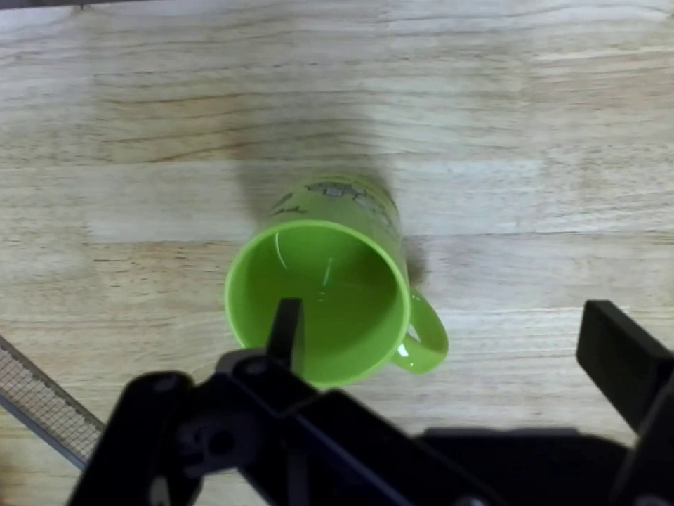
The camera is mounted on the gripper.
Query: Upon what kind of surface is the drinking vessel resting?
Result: A light wooden surface
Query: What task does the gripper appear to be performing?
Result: Grasping a mug
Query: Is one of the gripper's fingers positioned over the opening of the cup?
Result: Yes, it is.
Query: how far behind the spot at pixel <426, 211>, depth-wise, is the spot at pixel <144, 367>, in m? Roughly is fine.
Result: about 0.06 m
